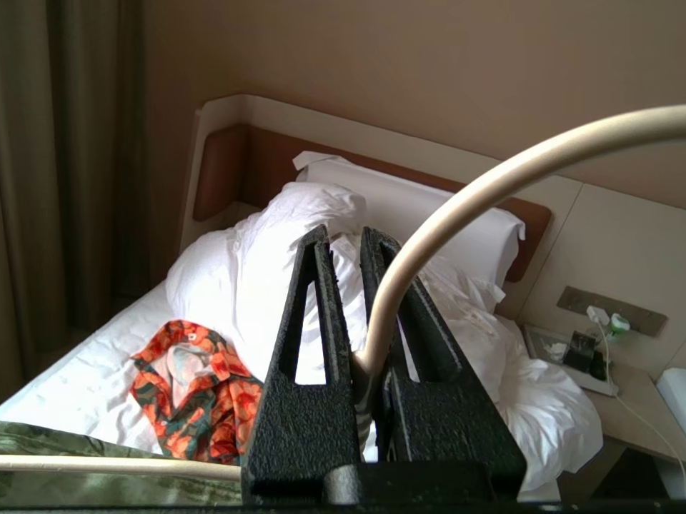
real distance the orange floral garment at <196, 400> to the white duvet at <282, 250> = 0.36 m.
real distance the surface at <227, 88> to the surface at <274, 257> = 1.01 m.
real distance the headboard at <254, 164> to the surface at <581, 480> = 1.57 m.
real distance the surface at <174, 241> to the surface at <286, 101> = 0.80 m.
